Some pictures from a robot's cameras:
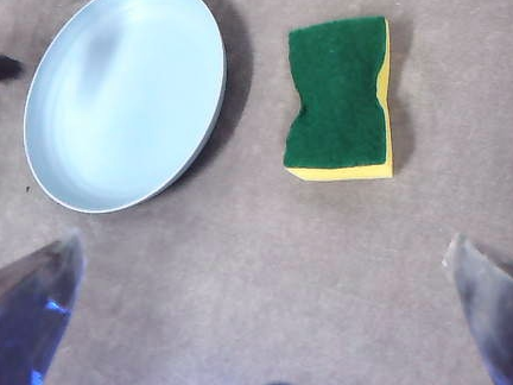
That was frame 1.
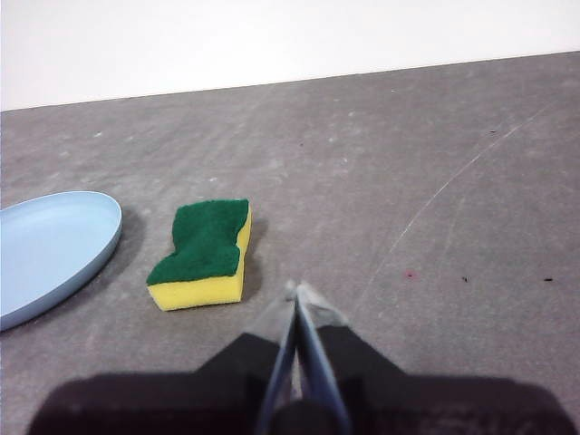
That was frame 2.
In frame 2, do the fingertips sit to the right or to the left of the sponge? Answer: right
